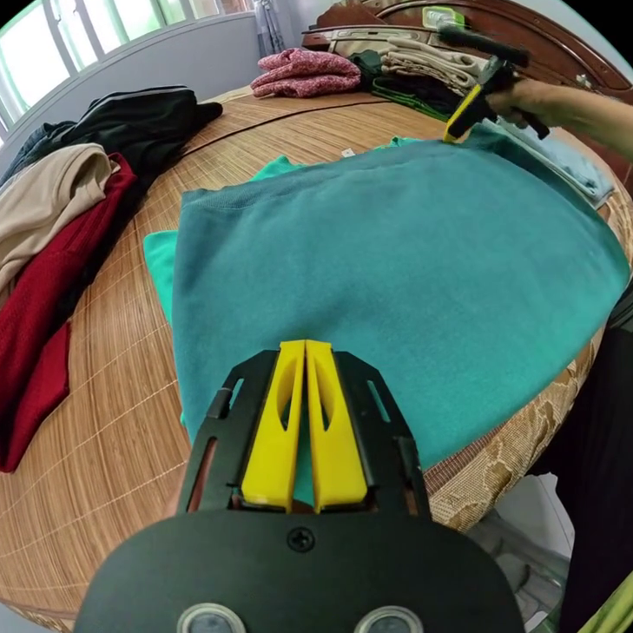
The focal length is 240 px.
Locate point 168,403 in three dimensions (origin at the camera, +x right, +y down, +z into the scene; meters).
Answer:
(-0.127, 0.071, 0.176)

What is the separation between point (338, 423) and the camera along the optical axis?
7.8cm

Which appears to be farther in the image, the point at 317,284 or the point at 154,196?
the point at 154,196

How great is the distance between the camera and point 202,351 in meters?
0.157

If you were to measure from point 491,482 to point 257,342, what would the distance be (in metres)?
0.201

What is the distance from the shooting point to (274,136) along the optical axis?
45.4cm

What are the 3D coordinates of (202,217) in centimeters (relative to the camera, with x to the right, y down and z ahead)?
(-11.9, -10.9, 23.6)

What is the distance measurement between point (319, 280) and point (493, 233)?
190mm

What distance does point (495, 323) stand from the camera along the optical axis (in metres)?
0.159

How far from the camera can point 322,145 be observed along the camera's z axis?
403 mm

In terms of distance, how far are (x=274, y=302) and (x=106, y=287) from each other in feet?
0.927

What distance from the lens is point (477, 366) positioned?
144mm

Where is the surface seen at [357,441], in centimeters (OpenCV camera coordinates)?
(1.4, 4.0, 7.1)

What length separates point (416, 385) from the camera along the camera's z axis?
5.59 inches

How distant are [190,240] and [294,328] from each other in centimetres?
14.5

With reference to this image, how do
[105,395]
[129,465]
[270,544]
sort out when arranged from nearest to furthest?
[270,544] < [129,465] < [105,395]

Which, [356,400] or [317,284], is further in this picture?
[317,284]

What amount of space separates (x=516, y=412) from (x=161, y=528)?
20.2cm

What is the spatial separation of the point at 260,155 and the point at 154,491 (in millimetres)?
518

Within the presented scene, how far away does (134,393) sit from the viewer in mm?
182

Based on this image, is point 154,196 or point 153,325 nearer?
point 153,325

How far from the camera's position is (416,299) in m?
0.173

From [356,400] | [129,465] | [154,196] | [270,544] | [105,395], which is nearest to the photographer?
[270,544]
